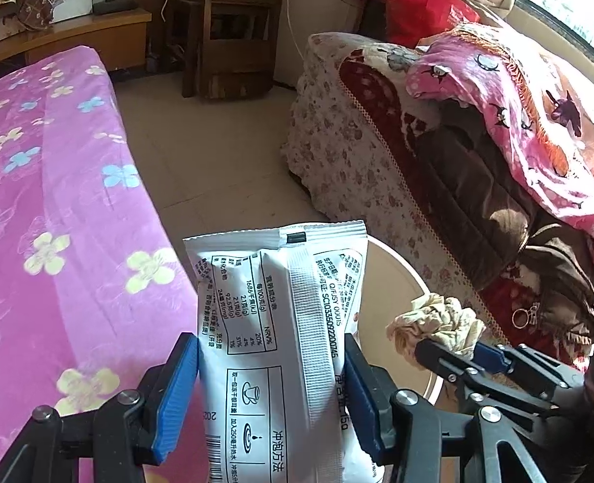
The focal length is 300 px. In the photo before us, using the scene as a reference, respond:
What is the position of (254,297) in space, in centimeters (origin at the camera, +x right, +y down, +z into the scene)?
(-1.6, 2.1, 11.3)

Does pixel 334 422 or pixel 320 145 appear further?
pixel 320 145

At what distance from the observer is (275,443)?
0.283ft

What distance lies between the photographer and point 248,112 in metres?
1.207

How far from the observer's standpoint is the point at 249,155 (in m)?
1.002

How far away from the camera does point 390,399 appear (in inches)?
2.95

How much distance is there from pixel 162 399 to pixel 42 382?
117mm

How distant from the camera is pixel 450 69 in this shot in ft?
1.300

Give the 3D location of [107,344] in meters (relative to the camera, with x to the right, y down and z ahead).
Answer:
(-0.106, 0.057, 0.138)

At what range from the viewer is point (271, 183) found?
3.074 ft

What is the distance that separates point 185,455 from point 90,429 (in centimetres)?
8.3

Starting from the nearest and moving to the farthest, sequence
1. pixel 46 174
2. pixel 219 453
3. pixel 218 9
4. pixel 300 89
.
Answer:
pixel 219 453
pixel 46 174
pixel 300 89
pixel 218 9

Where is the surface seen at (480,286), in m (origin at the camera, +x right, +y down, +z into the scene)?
(0.325, 0.072, 0.453)

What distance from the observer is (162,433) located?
60 mm

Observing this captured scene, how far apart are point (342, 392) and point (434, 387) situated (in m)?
0.239

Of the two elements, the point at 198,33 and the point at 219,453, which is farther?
the point at 198,33

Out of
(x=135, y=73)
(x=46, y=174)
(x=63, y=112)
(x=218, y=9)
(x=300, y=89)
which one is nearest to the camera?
(x=46, y=174)

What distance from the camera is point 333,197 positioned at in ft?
2.654

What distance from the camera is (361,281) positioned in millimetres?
134

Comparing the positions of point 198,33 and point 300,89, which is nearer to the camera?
point 300,89

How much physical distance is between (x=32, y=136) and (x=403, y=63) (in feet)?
2.127

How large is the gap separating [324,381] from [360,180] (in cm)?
63.7

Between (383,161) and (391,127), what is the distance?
81 millimetres
